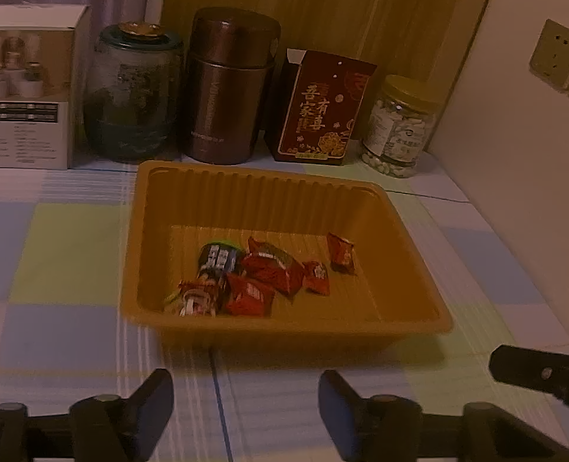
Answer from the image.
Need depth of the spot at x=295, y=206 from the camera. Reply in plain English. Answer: The spot at x=295, y=206 lies at roughly 48 cm from the camera.
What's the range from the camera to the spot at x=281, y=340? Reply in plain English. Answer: The spot at x=281, y=340 is at a depth of 34 cm.
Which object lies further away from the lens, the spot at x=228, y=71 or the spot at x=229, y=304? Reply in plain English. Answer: From the camera's viewpoint, the farther of the spot at x=228, y=71 and the spot at x=229, y=304 is the spot at x=228, y=71.
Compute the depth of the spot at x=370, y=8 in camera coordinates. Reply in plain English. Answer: Relative to the camera, the spot at x=370, y=8 sits at a depth of 59 cm.
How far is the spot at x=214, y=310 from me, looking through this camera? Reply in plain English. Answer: The scene depth at the spot at x=214, y=310 is 35 cm.
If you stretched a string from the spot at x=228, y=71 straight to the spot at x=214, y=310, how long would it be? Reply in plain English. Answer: In the real scene, the spot at x=228, y=71 and the spot at x=214, y=310 are separated by 30 cm, point to point.
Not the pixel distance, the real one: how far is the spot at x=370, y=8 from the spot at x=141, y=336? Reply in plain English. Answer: Taking depth into account, the spot at x=370, y=8 and the spot at x=141, y=336 are 55 cm apart.
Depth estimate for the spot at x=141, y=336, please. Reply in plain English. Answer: The camera is separated from the spot at x=141, y=336 by 34 cm.
